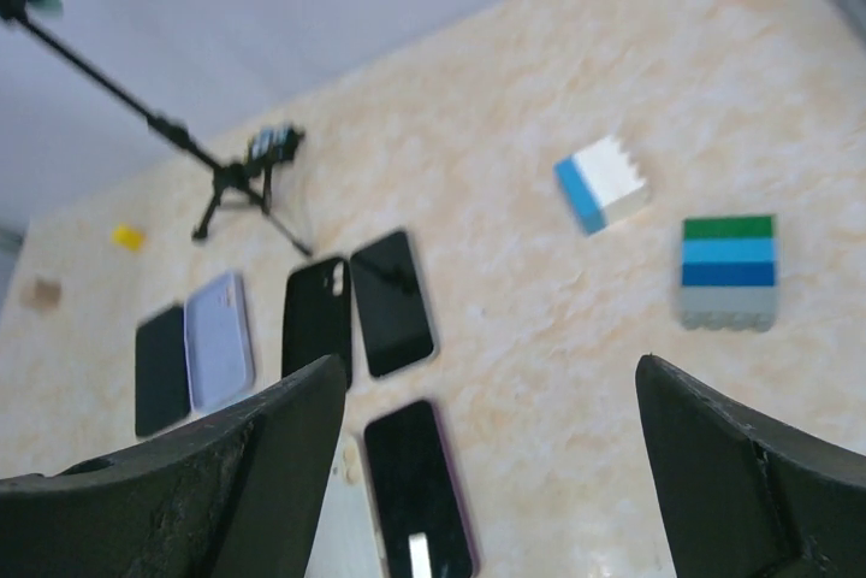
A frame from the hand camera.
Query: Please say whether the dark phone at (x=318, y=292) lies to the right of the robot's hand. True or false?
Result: False
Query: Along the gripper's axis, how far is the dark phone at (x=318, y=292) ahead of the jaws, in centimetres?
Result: Around 27.0 centimetres
